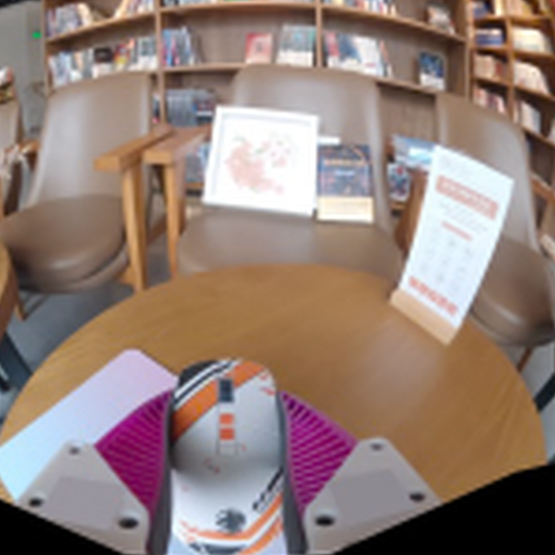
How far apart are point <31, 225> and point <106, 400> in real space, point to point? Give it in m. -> Approximately 0.75 meters.
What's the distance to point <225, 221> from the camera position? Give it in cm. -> Estimated at 78 centimeters.
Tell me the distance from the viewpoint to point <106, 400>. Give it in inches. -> Depth: 10 inches.
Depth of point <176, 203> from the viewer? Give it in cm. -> It's 74 centimeters away.
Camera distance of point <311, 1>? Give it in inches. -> 47 inches or so.
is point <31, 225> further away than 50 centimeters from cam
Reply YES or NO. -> YES.
